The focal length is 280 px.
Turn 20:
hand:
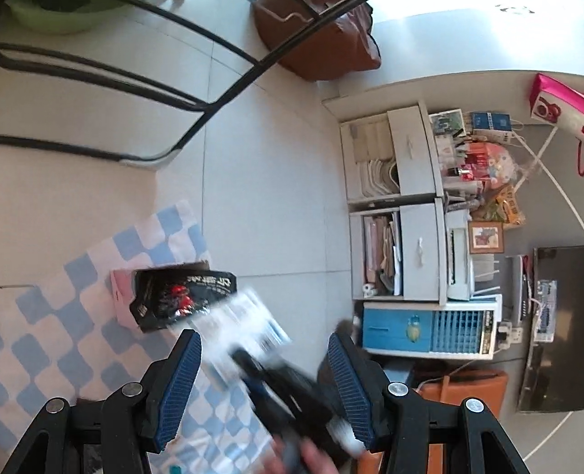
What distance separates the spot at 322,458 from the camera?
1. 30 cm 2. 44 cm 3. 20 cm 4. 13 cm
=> 3.
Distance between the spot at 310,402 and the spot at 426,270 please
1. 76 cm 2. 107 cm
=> 2.
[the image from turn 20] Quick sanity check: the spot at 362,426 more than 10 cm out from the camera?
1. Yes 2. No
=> 2.
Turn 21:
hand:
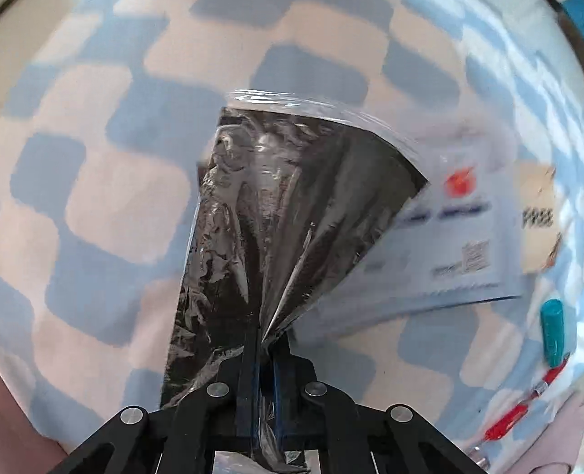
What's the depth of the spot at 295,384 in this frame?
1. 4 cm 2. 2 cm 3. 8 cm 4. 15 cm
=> 3.
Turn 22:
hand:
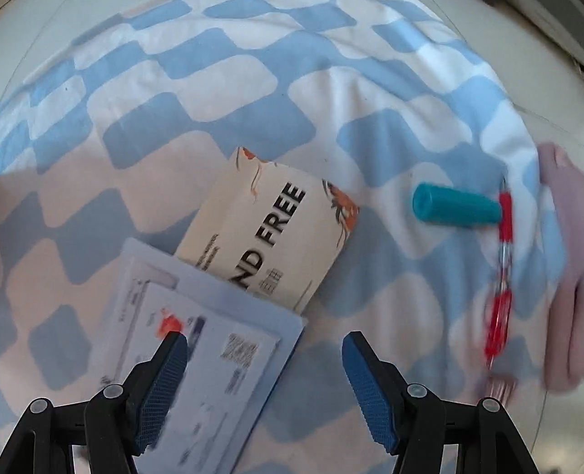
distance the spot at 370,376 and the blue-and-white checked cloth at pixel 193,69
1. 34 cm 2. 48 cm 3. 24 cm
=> 3.
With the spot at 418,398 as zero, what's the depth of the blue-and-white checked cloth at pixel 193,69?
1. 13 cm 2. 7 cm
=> 1.
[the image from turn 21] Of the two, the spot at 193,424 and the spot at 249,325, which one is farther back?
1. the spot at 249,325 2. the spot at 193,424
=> 1.
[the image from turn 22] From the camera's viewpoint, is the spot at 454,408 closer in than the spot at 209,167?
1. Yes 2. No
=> 1.
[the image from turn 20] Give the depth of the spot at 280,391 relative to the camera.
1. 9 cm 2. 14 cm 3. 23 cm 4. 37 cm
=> 3.
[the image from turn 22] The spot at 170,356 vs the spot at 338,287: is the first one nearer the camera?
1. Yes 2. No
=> 1.
